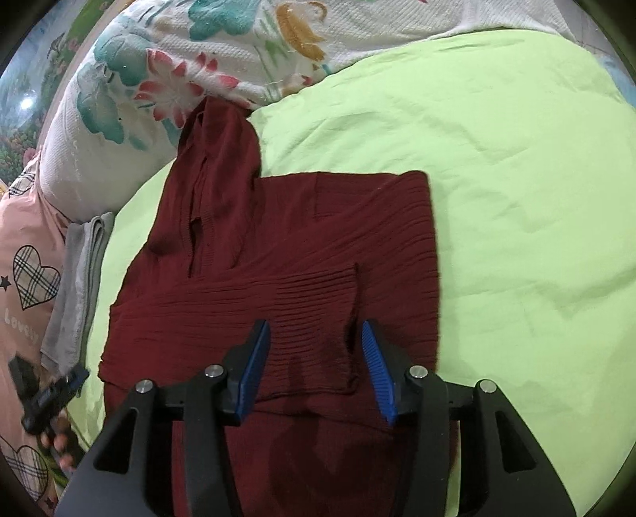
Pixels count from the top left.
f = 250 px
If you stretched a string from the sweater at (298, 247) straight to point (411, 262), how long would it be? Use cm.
9.0
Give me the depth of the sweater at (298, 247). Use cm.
19.4
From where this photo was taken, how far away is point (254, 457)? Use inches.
4.9
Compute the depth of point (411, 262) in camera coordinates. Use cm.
14.1
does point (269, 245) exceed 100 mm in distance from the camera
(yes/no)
yes
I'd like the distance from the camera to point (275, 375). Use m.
0.154
